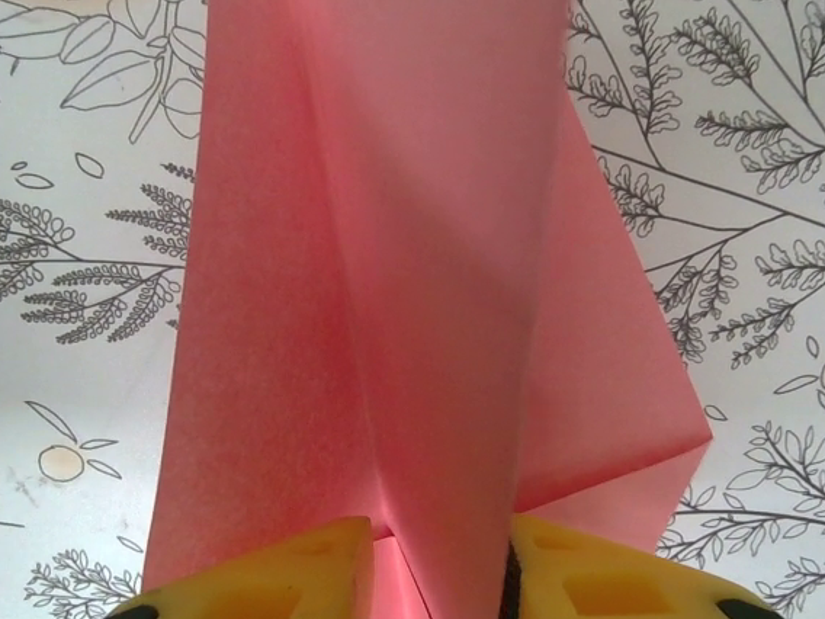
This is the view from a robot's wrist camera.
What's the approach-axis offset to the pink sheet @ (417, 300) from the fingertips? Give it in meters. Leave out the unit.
0.026
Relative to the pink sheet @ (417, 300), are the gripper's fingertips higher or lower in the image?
lower
